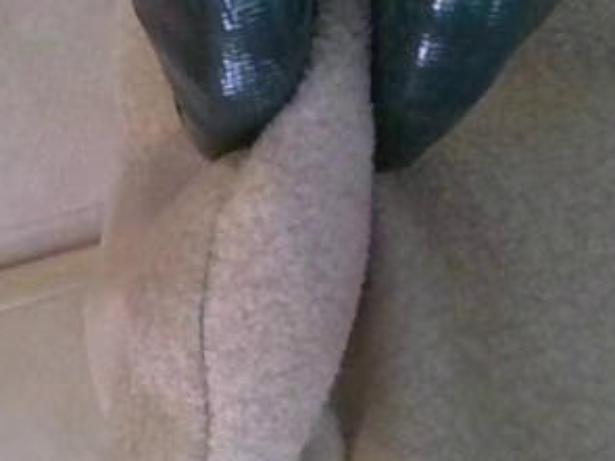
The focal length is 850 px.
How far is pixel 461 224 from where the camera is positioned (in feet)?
0.324

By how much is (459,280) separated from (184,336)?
3.5 centimetres

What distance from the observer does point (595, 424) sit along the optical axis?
9.4 centimetres

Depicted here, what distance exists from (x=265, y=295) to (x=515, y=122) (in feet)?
0.134

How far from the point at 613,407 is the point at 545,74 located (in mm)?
38

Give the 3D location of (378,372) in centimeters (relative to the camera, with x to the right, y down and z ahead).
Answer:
(0.8, 1.6, 9.5)

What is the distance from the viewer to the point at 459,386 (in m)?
0.096

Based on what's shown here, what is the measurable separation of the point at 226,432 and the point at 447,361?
0.093 feet

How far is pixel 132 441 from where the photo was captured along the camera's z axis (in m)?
0.086

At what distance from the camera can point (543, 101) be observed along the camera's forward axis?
0.101 meters

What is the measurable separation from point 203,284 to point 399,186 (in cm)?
3.0

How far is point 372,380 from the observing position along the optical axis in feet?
0.311

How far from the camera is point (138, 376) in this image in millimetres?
84

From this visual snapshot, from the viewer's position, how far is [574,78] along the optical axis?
101 mm

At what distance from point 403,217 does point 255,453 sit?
0.032 m

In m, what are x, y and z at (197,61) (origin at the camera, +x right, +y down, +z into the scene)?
(-0.009, -0.014, 0.071)

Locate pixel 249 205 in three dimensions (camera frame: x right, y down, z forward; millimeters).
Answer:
(-5, -2, 76)

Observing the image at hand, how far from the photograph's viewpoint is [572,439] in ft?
0.310
